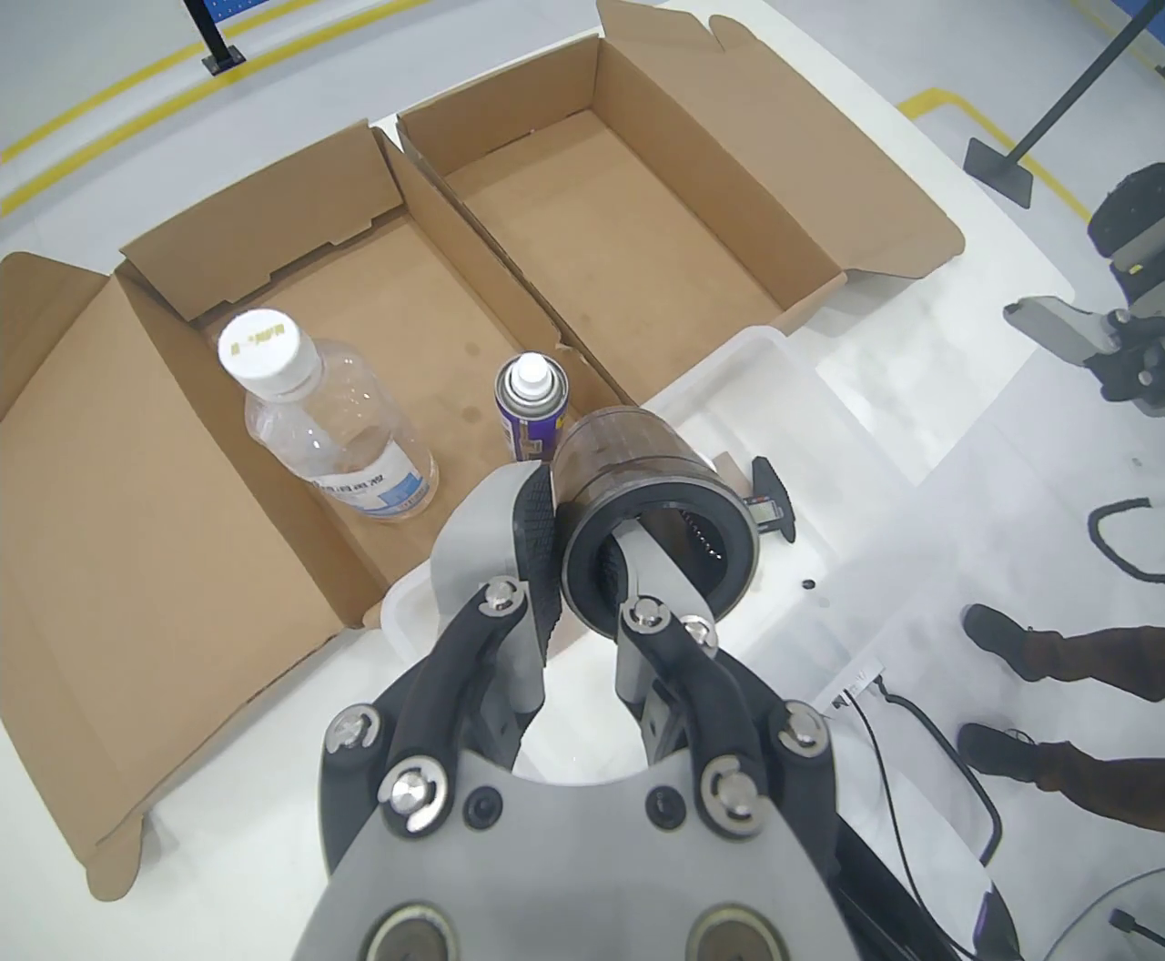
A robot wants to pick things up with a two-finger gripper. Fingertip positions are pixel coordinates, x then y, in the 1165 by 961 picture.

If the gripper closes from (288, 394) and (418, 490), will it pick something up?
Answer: No

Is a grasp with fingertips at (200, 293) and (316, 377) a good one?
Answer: No

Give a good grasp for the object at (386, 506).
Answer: [[219, 426], [358, 327]]

